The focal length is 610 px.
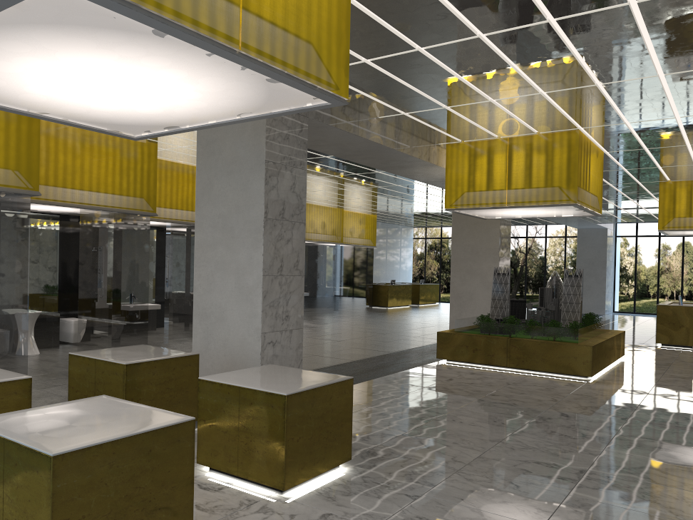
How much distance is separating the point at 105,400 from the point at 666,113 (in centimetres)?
1325

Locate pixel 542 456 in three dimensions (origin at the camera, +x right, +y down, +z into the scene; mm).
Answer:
(2606, 2715, 9189)

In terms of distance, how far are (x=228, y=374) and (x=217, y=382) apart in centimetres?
44

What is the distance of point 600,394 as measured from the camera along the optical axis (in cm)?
1441

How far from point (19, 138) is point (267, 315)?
19.8 feet

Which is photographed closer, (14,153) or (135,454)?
(135,454)

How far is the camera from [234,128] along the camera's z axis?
35.7 feet

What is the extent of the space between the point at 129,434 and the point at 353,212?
33.4 m

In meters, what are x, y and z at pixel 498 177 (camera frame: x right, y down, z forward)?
(3.71, -2.06, 16.77)

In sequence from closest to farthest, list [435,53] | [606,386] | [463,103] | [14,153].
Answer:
[435,53] < [14,153] < [463,103] < [606,386]

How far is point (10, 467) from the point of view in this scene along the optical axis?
420cm

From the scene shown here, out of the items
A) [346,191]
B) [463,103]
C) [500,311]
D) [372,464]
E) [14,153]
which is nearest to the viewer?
[372,464]

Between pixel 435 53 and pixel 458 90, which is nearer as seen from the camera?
pixel 435 53

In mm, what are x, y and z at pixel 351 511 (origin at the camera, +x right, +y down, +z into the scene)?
(36, 2618, 6467)

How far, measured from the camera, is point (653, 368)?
18930 millimetres

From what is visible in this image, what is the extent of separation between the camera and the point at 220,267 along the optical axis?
10968mm

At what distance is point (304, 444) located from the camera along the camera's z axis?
6910 millimetres

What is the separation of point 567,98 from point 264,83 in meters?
9.24

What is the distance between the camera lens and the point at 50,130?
1332 cm

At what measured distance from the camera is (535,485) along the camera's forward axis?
26.0 ft

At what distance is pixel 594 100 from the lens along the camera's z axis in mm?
13309

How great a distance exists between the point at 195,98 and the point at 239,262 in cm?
524

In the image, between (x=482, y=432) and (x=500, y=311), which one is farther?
(x=500, y=311)
